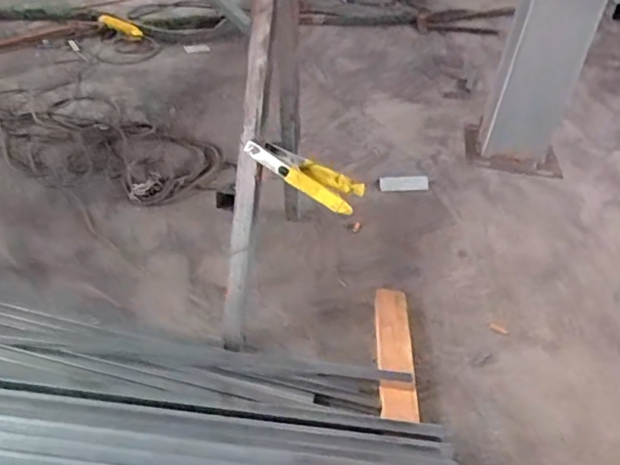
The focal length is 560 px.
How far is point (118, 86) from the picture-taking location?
2.02 meters

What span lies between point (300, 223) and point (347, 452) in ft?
2.04

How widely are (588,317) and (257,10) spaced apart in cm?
86.0

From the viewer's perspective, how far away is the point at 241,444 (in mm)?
768

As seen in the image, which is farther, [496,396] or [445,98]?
[445,98]

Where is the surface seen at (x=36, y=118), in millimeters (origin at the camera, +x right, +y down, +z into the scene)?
(-855, -357, 1747)

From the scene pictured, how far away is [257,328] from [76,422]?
14.30 inches

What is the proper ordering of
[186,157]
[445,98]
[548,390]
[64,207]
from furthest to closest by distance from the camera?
[445,98] > [186,157] > [64,207] > [548,390]

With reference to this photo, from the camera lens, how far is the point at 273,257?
4.075 feet

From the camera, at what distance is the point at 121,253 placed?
1173mm

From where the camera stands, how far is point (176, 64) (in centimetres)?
215.4

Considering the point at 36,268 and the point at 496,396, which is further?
the point at 36,268

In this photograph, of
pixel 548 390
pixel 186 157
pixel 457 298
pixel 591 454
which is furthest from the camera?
pixel 186 157

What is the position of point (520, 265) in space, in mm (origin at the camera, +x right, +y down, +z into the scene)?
(466, 73, 1238)

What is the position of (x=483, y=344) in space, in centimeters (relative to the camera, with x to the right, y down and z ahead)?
(32.5, 21.0, 104.8)

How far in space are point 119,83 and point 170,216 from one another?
37.15 inches

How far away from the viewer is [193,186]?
1.43 m

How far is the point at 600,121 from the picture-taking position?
1893 mm

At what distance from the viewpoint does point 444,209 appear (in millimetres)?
1376

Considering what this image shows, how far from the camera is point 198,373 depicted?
0.93 meters

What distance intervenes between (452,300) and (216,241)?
0.52 meters

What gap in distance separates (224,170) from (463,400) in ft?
2.83

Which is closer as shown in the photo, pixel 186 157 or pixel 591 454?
pixel 591 454
